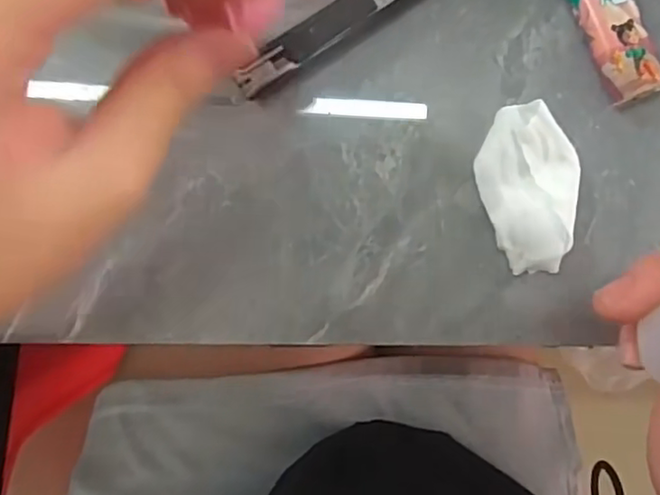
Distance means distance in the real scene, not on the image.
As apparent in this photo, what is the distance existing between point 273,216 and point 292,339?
0.044m

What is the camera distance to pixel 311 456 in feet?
1.166

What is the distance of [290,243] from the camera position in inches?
8.82

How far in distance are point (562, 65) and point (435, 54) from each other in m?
0.050

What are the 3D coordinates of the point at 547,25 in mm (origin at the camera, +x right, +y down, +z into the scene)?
(83, -84, 220)

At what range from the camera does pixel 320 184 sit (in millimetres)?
224

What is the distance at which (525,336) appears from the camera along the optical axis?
0.225 metres

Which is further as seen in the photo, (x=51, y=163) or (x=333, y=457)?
(x=333, y=457)

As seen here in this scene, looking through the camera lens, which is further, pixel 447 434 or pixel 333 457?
pixel 447 434

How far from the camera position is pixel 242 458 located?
37.4 cm

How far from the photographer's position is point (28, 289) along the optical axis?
157 millimetres

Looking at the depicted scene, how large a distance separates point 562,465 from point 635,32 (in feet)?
0.990

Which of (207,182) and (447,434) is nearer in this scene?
(207,182)

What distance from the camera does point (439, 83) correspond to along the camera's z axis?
221 millimetres

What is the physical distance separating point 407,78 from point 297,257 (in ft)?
0.250

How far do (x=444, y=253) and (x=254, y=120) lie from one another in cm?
8.4

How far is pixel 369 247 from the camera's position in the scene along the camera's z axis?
224mm

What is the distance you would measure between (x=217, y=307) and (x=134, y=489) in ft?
0.667

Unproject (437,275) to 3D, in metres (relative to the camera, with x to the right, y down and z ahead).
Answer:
(0.039, 0.010, 0.224)

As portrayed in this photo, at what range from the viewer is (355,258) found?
8.82 inches

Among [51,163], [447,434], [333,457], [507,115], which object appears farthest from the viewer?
[447,434]

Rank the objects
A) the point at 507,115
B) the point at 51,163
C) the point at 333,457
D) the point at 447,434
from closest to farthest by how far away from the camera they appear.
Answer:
the point at 51,163 → the point at 507,115 → the point at 333,457 → the point at 447,434

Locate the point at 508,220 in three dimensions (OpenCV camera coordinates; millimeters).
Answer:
(64, -10, 214)
